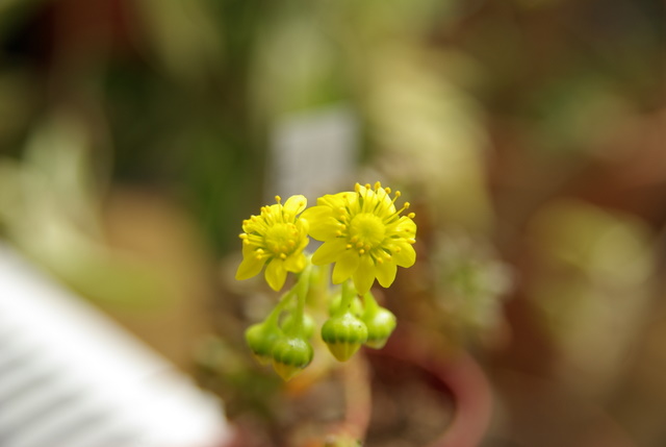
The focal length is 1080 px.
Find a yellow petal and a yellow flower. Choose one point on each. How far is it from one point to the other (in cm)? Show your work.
Yellow petal: pixel (364, 275), depth: about 13.2 cm
Yellow flower: pixel (362, 236), depth: about 13.5 cm
Gap in the image plane: about 0.5 cm
Depth gap = 13.5 - 13.2 = 0.3 cm
Straight-line distance = sqrt(gap in the image plane^2 + depth gap^2) = sqrt(0.5^2 + 0.3^2) = 0.6 cm
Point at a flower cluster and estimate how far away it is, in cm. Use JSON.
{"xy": [355, 267], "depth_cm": 13.3}
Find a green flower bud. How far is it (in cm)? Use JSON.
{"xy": [343, 334], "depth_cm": 13.5}
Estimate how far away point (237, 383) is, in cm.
19.1
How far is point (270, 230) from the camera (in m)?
0.134
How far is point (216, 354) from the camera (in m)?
0.193
